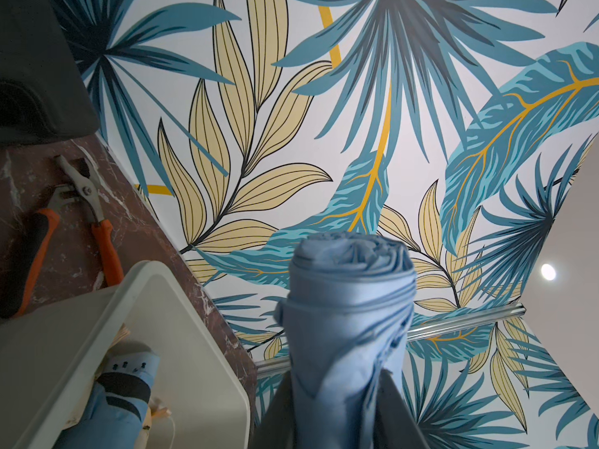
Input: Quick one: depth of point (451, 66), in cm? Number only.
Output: 44.4
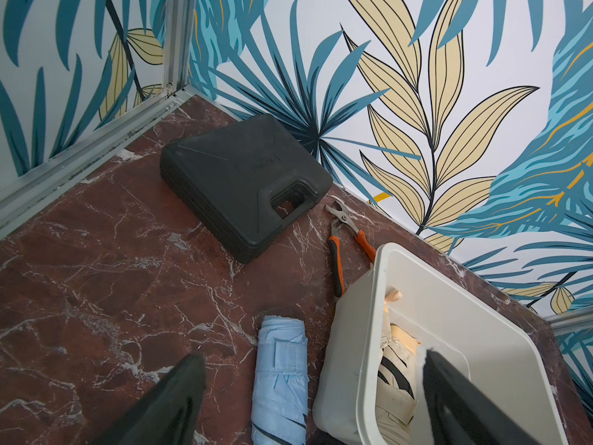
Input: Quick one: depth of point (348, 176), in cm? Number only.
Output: 59.9
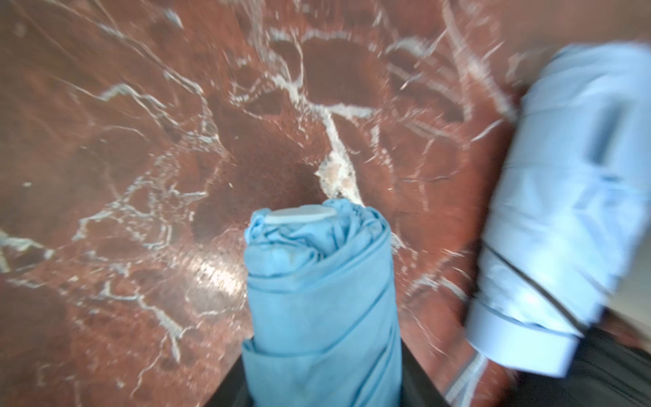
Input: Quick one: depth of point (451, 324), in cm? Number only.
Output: 14.3
